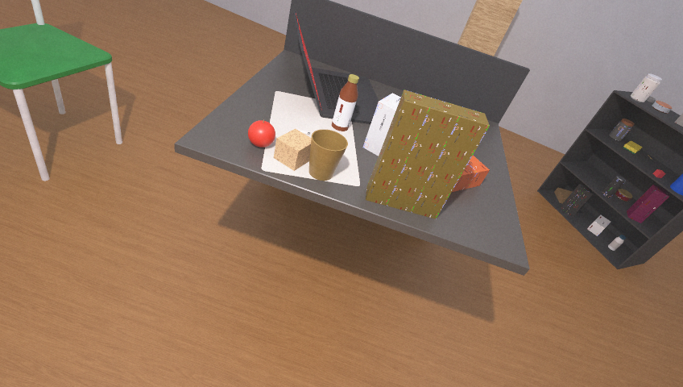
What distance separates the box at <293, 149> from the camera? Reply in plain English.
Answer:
The z-distance from the camera to the box at <293, 149> is 0.94 metres.
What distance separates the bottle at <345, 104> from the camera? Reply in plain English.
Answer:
The z-distance from the camera to the bottle at <345, 104> is 1.12 metres.
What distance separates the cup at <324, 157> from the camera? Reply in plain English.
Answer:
The z-distance from the camera to the cup at <324, 157> is 0.91 metres.
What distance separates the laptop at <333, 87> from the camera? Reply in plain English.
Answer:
The z-distance from the camera to the laptop at <333, 87> is 1.37 metres.
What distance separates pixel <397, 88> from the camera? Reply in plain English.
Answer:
The z-distance from the camera to pixel <397, 88> is 1.57 metres.
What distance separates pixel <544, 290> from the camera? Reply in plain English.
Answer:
The z-distance from the camera to pixel <544, 290> is 1.91 metres.
